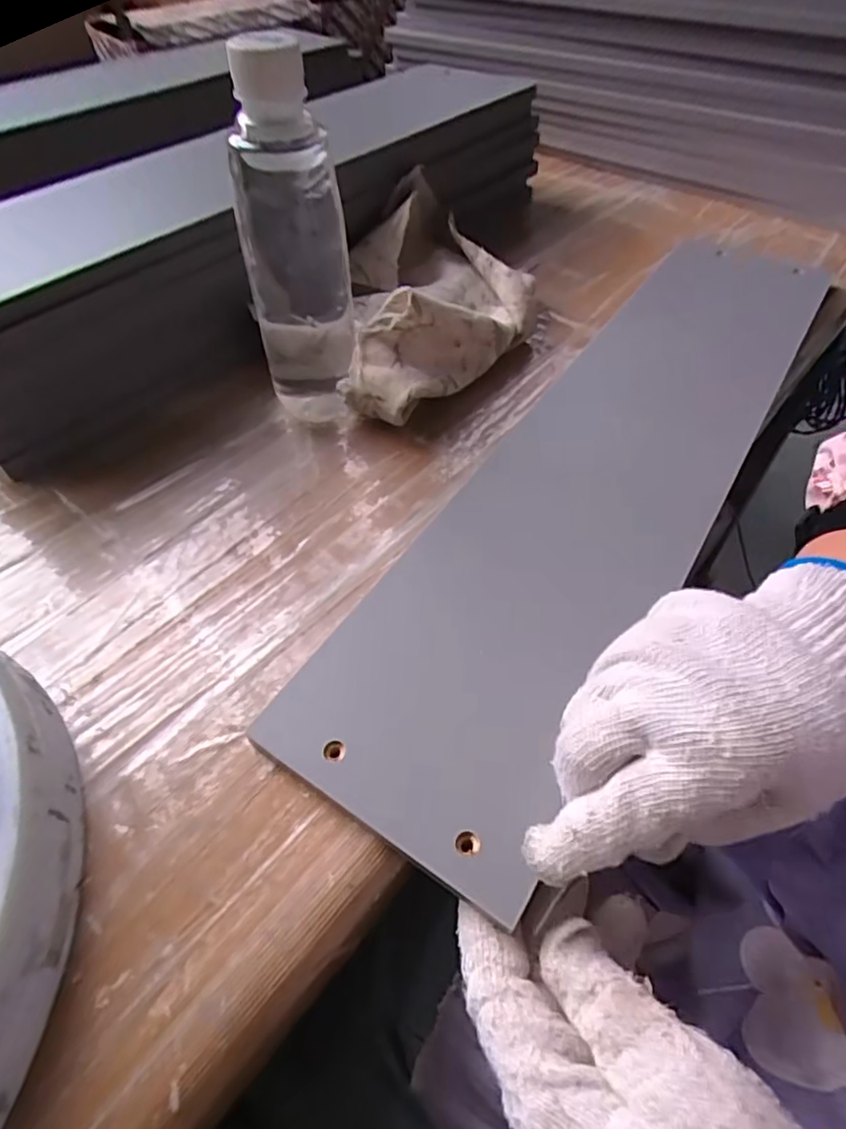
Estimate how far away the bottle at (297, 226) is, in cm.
33.6
